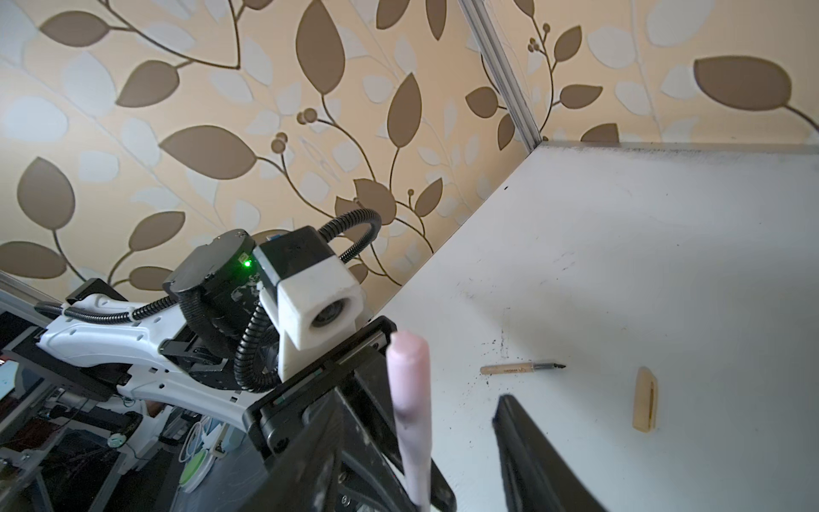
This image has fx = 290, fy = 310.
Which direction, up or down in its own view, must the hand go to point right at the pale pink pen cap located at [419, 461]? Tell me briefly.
Needs to go down.
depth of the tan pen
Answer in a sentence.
The camera is 40.4 centimeters from the tan pen.
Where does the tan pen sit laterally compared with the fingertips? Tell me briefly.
15.1 centimeters to the right or so.
